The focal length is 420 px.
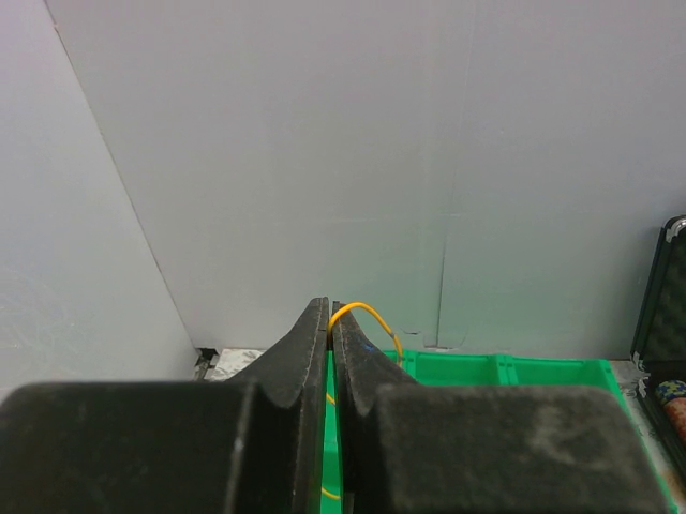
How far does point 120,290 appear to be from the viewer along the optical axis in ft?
1.738

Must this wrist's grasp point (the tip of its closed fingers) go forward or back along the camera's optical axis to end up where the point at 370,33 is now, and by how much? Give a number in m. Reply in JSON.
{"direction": "forward", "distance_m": 0.266}

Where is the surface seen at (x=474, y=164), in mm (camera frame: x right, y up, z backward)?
(161, 111, -483)

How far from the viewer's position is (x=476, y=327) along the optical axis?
626 millimetres

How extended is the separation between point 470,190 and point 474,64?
0.141 metres

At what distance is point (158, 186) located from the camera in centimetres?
53.9

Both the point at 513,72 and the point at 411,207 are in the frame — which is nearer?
the point at 513,72

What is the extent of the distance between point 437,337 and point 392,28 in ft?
1.417

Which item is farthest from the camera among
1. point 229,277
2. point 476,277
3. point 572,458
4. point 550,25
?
point 229,277

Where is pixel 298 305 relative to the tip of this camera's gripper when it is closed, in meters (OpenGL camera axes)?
(-0.053, -0.049, -0.481)

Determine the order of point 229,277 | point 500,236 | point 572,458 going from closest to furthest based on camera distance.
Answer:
point 572,458 → point 500,236 → point 229,277

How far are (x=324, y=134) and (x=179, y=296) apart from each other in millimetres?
346

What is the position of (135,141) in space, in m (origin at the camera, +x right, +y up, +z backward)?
(-0.240, 0.144, -0.504)

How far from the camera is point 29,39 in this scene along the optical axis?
402 millimetres

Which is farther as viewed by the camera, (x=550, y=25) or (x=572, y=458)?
(x=550, y=25)

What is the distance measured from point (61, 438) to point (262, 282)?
0.592 meters

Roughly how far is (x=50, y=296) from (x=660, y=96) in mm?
651

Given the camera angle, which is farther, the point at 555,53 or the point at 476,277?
the point at 476,277

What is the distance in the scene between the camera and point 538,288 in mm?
573

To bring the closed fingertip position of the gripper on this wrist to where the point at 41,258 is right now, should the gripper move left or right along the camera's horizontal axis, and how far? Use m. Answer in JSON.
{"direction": "left", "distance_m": 0.288}

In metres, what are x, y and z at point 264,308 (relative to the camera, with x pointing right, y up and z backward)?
(-0.108, -0.074, -0.647)

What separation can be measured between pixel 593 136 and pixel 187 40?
44.5 cm

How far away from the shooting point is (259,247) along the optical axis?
581 millimetres

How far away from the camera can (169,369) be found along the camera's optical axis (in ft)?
2.105

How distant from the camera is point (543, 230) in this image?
0.523 m

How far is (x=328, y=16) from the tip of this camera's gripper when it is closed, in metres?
0.367

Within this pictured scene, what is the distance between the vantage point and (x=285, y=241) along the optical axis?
57.1 cm
